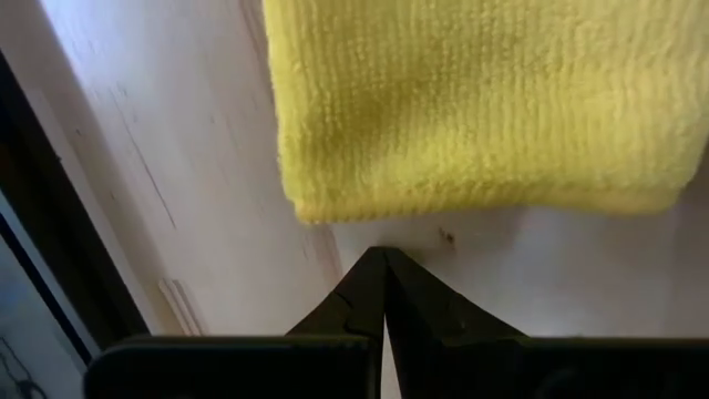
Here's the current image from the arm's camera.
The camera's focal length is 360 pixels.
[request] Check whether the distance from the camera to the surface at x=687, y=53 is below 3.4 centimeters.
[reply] No
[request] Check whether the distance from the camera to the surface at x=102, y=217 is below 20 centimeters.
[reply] Yes
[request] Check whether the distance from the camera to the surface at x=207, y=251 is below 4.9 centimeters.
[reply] No
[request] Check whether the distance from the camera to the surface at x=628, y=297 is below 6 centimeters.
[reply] No
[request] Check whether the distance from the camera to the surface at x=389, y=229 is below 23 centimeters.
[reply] Yes
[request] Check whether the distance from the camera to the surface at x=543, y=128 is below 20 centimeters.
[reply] Yes
